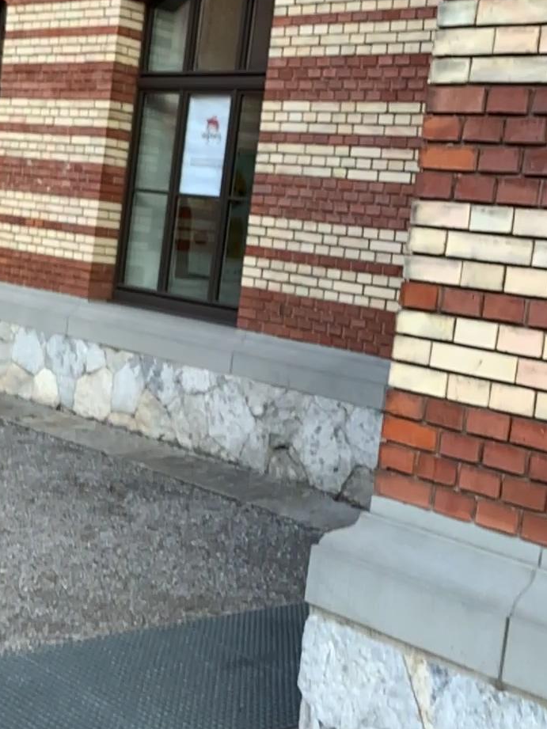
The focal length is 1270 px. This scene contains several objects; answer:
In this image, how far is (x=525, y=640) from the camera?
287 cm

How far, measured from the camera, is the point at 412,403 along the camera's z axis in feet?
10.5

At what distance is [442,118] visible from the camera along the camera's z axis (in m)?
3.17

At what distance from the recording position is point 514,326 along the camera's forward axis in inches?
118

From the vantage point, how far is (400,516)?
126 inches

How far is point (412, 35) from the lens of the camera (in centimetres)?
326

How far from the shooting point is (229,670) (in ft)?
15.6

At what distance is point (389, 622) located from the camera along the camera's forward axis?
3125 mm

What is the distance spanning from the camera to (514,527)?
3.00 metres
